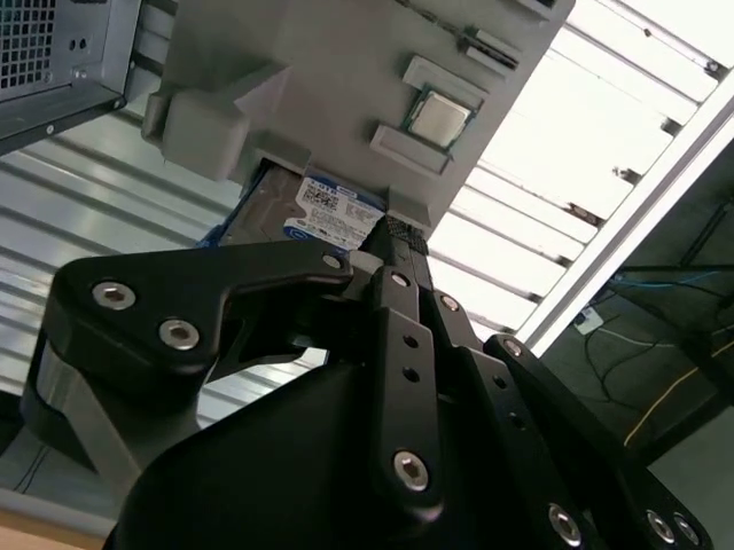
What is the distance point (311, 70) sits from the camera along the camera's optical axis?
0.963 feet

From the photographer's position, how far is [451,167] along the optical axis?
31.4 cm

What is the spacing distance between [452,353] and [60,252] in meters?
0.388

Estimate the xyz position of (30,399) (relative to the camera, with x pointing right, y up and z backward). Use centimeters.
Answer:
(-6.2, -2.4, -8.4)

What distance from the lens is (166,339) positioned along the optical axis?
2.87 inches

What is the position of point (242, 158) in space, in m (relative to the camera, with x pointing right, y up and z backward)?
(-0.088, 0.081, -0.325)

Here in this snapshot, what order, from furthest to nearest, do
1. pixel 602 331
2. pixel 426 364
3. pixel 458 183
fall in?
1. pixel 602 331
2. pixel 458 183
3. pixel 426 364

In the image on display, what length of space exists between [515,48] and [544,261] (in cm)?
16.7

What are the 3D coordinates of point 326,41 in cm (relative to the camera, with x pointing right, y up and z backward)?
(-2.5, 14.5, -28.5)

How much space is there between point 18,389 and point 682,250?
4.791ft

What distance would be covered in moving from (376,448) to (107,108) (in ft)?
1.011

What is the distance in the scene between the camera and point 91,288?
0.245 feet

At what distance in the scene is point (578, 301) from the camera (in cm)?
38.7

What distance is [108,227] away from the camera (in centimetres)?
36.5

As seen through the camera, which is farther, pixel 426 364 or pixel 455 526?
pixel 426 364

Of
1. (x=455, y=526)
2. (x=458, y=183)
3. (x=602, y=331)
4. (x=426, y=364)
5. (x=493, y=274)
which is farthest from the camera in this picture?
(x=602, y=331)

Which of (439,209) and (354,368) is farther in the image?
(439,209)

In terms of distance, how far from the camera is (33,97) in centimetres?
23.7

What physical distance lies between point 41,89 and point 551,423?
0.954 feet

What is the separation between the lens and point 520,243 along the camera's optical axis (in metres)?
0.362

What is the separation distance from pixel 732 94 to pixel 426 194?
213mm

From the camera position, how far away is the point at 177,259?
0.299 ft

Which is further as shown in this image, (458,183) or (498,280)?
(498,280)
